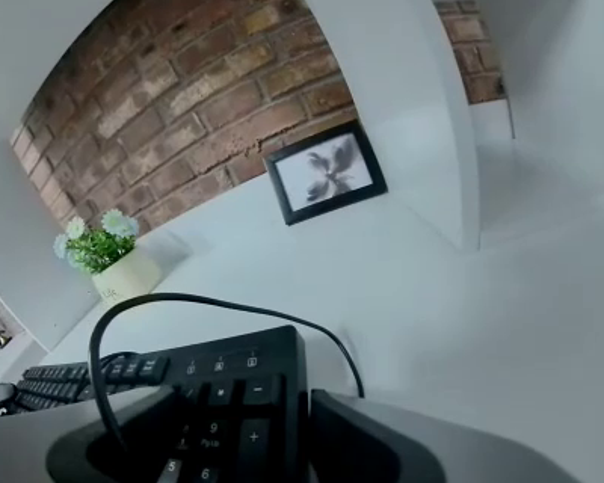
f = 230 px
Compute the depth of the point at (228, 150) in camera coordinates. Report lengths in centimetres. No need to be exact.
It's roughly 41 centimetres from the lens.
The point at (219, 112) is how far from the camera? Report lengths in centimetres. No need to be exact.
About 38 centimetres from the camera.
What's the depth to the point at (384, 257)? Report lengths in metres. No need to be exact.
It's about 0.22 metres away.
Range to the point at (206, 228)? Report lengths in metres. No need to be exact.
The camera is 0.40 metres from the point at (206, 228).
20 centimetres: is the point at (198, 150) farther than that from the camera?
Yes
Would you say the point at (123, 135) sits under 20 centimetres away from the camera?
No
